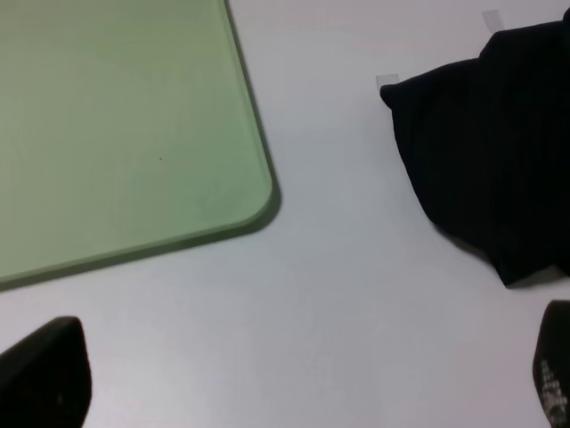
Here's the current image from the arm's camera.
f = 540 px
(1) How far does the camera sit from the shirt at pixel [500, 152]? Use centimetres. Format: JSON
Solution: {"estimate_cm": 40.9}
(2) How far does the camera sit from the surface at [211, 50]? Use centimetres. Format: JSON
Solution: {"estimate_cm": 47.8}
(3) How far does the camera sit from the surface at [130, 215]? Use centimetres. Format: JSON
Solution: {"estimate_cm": 40.4}
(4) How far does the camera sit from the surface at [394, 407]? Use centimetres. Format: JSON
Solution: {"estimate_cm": 34.1}
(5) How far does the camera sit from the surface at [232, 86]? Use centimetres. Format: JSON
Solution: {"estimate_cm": 45.7}
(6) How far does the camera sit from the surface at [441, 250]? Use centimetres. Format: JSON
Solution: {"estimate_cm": 39.1}
